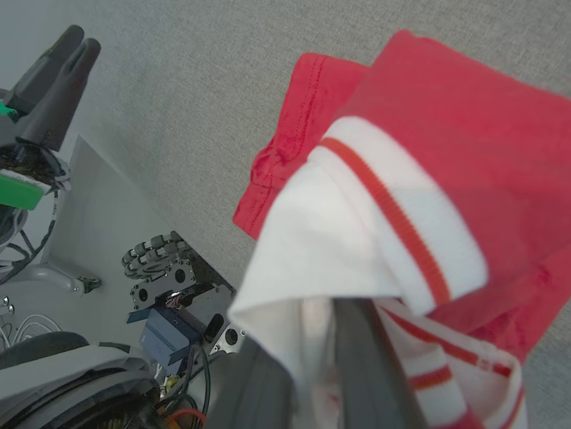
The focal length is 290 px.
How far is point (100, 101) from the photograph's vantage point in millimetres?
379

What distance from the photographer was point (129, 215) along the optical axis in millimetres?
902

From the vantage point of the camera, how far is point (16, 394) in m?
0.213

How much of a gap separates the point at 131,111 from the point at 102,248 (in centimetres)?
76.3

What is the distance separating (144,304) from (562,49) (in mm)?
705

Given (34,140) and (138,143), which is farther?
(138,143)

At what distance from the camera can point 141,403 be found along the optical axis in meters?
0.308

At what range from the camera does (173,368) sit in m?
0.582

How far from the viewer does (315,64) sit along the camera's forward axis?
0.191 meters

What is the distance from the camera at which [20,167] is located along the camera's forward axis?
23.2 centimetres

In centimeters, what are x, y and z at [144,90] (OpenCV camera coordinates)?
(-15.6, -13.8, 33.2)

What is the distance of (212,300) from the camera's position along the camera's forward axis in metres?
0.587

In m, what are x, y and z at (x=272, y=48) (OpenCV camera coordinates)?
(-0.010, -0.137, 0.241)

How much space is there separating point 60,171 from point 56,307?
1.106m

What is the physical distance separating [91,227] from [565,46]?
1154mm

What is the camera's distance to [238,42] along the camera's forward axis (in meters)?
0.259

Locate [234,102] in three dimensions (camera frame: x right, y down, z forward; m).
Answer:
(-0.045, -0.100, 0.263)

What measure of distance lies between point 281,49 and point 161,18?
0.164 meters

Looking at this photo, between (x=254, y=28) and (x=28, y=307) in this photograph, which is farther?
(x=28, y=307)

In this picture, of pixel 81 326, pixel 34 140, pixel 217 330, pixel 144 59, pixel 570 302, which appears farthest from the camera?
pixel 81 326

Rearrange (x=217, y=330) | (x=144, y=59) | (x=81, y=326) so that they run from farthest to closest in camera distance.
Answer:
1. (x=81, y=326)
2. (x=217, y=330)
3. (x=144, y=59)

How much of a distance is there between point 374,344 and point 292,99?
17.8cm

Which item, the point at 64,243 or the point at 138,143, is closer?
the point at 138,143
